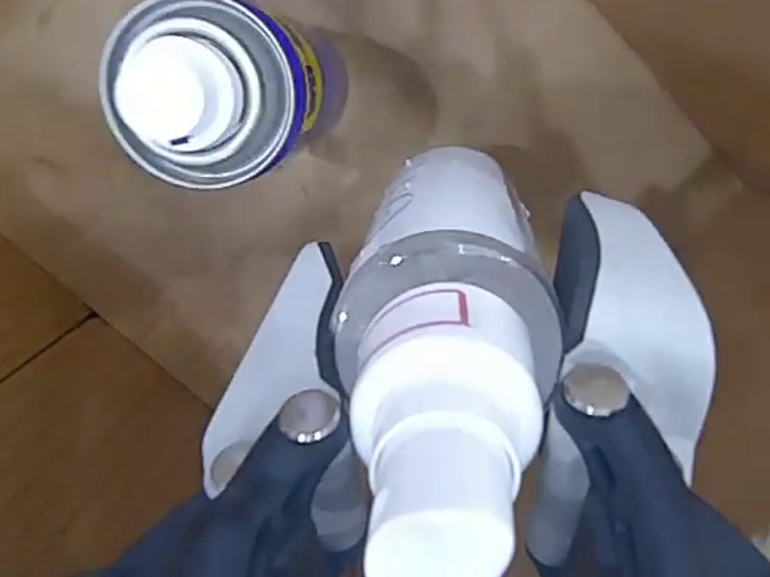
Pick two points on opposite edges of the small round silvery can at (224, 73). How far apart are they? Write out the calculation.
True size ≈ 4.6 cm
Edge pixels: (174, 182), (256, 6)
Size in pixels = sqrt((256 - 174)^2 + (182 - 6)^2) = 194 px
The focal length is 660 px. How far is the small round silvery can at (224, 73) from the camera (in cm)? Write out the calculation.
Depth = focal length * true size / size in pixels = 660 * 4.6 / 194 = 15.6 cm
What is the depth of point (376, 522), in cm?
6.6
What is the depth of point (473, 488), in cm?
6.6
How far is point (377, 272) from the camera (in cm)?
9.9
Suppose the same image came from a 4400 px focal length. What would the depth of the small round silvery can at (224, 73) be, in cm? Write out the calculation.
Depth = focal length * true size / size in pixels = 4400 * 4.6 / 194 = 104.3 cm
